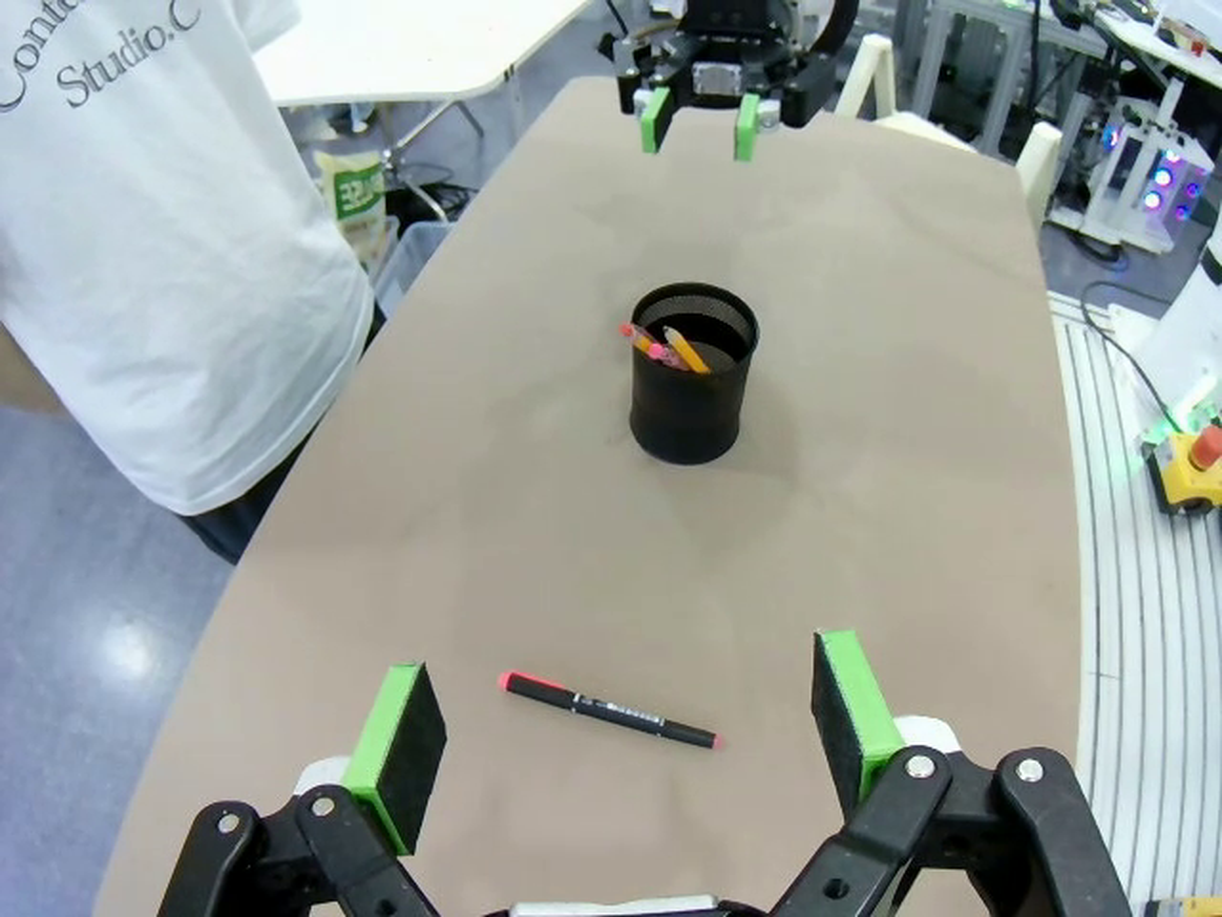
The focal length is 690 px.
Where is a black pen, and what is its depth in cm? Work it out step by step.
Pixel: (516, 682)
Edges: (502, 678), (721, 745)
Size in the image = √((721 - 502)² + (745 - 678)²) = 229 px
Physical size ≈ 13.8 cm
Depth = focal length × physical size / size in the image = 690 × 13.8 / 229 = 41.6 cm
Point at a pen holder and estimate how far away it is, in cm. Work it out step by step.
Pixel: (684, 411)
Edges: (692, 463), (695, 284)
Size in the image = √((695 - 692)² + (463 - 284)²) = 179 px
Physical size ≈ 12.6 cm
Depth = focal length × physical size / size in the image = 690 × 12.6 / 179 = 48.6 cm
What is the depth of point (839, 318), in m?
0.575
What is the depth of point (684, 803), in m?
0.371
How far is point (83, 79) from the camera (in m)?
0.317
